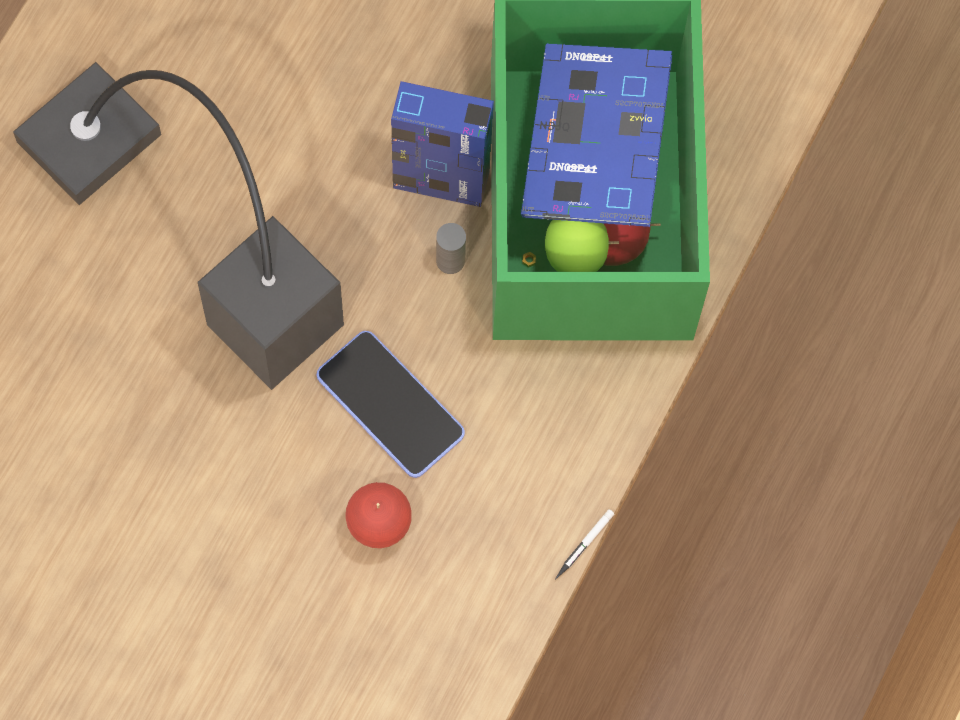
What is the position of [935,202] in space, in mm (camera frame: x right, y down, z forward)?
(626, -217, 3848)

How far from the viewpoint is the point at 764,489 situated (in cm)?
371.4

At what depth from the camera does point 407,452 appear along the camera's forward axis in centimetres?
273.5

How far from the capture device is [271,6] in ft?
9.49

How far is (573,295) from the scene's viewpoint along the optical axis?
265.8cm

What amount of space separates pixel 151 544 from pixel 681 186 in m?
0.64

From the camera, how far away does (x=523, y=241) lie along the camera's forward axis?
110.74 inches

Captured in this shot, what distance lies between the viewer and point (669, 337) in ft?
9.11

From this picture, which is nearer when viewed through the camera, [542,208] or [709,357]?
[542,208]

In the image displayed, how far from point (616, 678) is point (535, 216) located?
109.1 centimetres

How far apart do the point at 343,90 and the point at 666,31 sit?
1.113 feet

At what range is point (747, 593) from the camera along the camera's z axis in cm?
366.9

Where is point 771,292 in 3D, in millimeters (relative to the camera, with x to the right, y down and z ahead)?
(396, -92, 3802)

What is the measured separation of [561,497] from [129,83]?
1.926 feet

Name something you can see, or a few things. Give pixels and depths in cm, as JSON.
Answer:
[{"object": "cylinder", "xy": [450, 248], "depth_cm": 274.0}, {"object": "phone", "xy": [390, 404], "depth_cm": 275.1}]

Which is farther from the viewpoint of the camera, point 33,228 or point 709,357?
point 709,357

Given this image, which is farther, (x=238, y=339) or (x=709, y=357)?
(x=709, y=357)

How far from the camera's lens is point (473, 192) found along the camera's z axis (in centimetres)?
279.3
